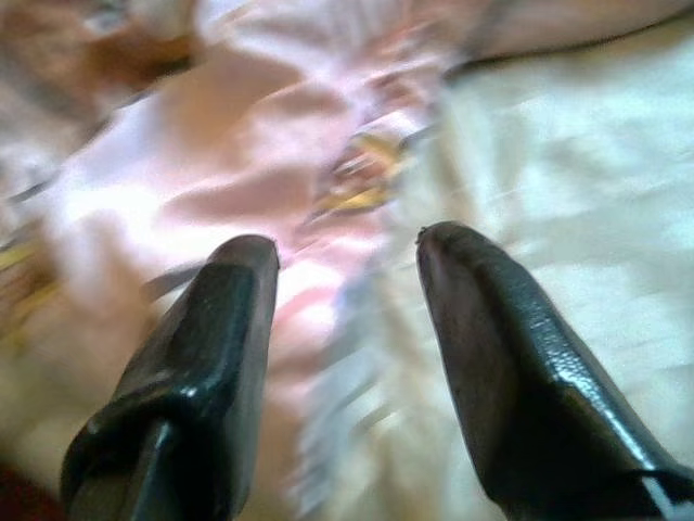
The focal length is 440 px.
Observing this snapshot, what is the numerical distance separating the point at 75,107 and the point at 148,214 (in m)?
0.13

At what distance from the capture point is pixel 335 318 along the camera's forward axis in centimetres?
19.9

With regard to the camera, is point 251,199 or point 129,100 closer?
point 251,199

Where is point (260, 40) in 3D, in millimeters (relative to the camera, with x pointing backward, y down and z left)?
(-295, -148, 55)

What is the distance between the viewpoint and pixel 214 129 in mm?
293

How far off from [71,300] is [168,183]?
0.09 metres

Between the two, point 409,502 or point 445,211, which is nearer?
point 409,502

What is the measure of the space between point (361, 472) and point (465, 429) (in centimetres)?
14.5

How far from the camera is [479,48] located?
337 mm

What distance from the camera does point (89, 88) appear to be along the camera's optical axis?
0.31 m

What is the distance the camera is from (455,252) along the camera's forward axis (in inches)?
3.21

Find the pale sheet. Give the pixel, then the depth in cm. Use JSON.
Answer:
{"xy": [565, 142], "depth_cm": 32.9}

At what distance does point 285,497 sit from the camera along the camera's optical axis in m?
0.19

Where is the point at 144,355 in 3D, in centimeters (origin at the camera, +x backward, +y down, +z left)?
(-6.1, 1.4, 2.8)

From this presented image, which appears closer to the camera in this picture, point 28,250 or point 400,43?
point 28,250

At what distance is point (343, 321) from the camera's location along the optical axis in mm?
203

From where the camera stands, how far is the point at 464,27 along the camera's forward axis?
33.2 centimetres

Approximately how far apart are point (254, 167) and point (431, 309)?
201 millimetres
